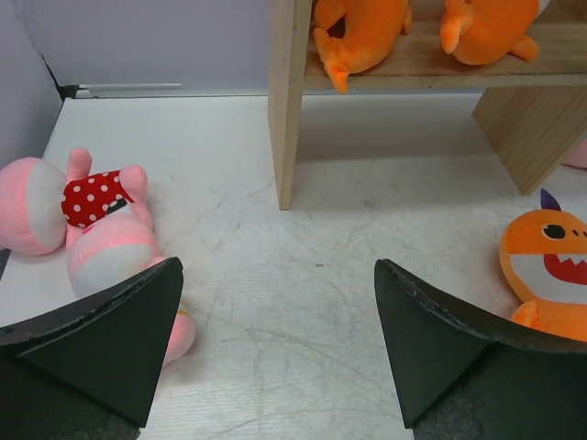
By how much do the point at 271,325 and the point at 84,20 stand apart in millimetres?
550

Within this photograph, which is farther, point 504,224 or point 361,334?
point 504,224

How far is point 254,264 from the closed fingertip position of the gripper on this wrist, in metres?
0.321

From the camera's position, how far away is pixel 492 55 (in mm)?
342

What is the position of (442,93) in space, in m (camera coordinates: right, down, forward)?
(0.295, -0.256, 0.699)

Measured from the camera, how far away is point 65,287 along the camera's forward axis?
0.429 metres

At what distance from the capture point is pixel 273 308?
0.434 m

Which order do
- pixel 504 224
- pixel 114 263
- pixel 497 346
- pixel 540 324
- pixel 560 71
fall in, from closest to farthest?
pixel 497 346 → pixel 114 263 → pixel 560 71 → pixel 540 324 → pixel 504 224

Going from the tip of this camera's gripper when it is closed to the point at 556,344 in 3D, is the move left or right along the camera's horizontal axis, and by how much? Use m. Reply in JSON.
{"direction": "right", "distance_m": 0.053}

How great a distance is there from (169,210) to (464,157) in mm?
482

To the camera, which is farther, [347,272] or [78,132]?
[78,132]

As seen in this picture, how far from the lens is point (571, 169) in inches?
23.78

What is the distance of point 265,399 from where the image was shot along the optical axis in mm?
377

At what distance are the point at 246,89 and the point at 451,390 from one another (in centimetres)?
67.1

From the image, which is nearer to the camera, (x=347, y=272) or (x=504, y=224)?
(x=347, y=272)

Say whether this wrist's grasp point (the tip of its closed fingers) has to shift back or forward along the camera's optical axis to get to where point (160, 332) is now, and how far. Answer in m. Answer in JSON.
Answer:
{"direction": "back", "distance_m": 0.025}

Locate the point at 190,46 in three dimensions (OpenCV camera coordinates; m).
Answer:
(-0.174, -0.306, 0.615)

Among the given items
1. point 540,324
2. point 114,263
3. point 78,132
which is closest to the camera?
point 114,263

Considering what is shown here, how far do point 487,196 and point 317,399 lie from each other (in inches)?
15.74

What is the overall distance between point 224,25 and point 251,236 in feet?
1.203

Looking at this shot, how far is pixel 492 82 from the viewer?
37.1cm

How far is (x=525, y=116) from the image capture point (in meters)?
0.545

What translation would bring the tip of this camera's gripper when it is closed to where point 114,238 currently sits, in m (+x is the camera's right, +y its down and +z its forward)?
(-0.174, -0.002, 0.211)

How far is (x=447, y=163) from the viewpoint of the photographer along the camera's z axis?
0.593m

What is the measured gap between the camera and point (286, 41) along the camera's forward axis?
33.7 centimetres

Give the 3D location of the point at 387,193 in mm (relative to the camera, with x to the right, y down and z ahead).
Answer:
(145, -46, 547)

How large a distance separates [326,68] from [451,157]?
36.3cm
